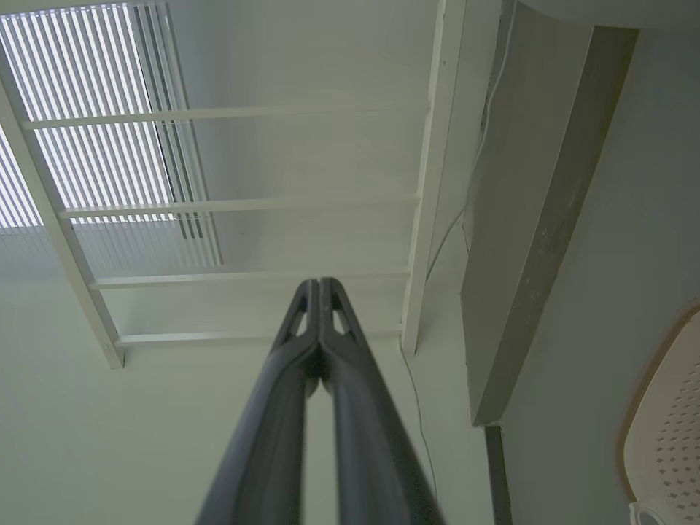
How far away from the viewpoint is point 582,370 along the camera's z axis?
694mm

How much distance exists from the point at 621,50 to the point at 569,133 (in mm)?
125

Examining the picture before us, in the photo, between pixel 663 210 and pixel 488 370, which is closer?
pixel 663 210

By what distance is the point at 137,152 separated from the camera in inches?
29.48

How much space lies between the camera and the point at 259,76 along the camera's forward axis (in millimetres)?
817

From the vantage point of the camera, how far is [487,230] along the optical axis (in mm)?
897

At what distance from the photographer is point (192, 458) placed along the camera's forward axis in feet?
2.94

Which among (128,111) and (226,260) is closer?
(128,111)

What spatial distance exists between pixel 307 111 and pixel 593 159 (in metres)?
0.50

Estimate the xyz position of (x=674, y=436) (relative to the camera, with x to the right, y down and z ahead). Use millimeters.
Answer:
(365, 196, 426)

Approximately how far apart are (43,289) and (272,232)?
2.412ft

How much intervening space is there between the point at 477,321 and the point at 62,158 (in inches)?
42.45

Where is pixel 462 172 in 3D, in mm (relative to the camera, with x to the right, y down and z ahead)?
(300, -242, 992)

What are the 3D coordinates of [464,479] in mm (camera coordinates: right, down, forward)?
(302, 577, 977)

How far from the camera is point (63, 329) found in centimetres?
95.8

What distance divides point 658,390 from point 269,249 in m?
0.87

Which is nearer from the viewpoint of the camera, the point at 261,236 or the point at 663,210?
the point at 663,210

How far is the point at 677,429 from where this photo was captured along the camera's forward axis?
0.42 m

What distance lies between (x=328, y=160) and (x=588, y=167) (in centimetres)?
58.1

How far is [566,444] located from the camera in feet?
2.44

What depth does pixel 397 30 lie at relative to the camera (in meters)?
0.82
